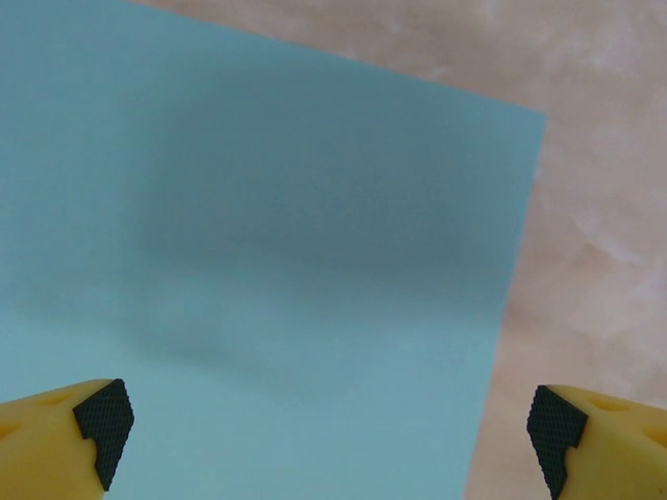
remaining stroke from the jaw tips to the paper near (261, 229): 0.051 m
the paper L/R of the fingertips: Left
